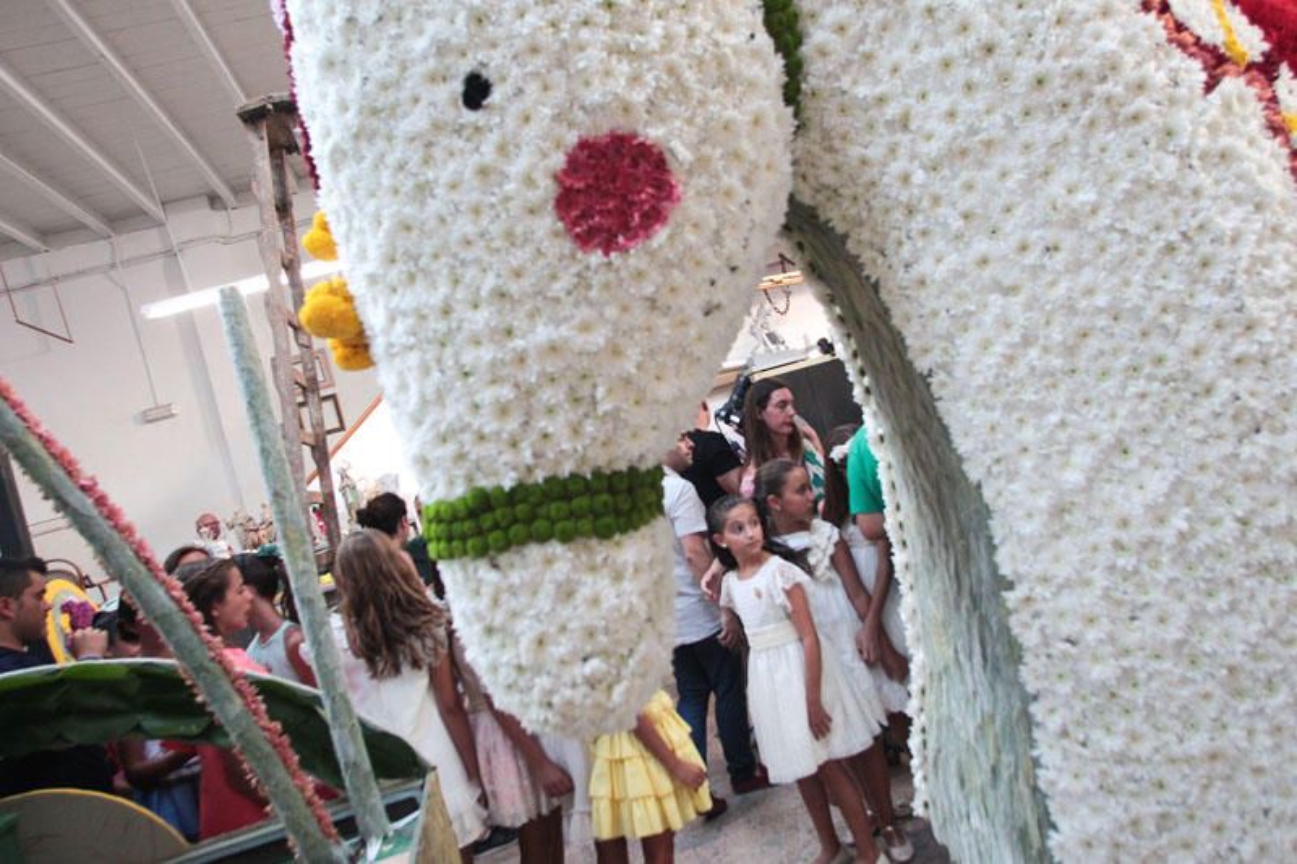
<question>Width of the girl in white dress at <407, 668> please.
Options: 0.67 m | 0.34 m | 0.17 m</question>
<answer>0.34 m</answer>
